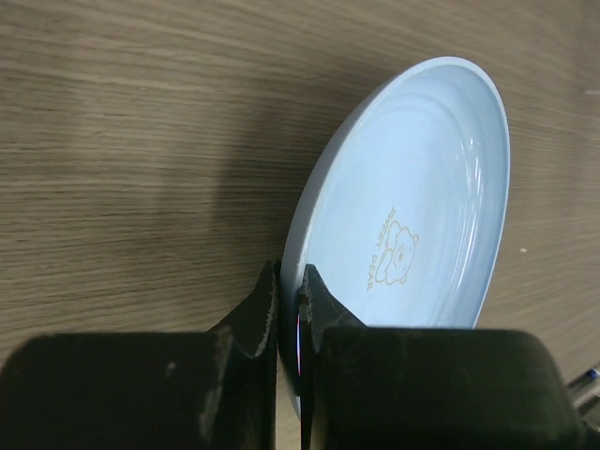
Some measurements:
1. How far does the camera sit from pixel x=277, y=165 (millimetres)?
170 millimetres
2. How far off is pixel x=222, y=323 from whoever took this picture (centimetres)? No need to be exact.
9 centimetres
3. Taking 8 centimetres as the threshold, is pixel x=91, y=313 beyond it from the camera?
Yes
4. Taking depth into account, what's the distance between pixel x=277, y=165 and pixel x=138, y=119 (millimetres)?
62 millimetres
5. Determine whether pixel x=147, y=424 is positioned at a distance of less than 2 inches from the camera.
Yes
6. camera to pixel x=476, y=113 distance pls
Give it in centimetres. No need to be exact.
20 centimetres
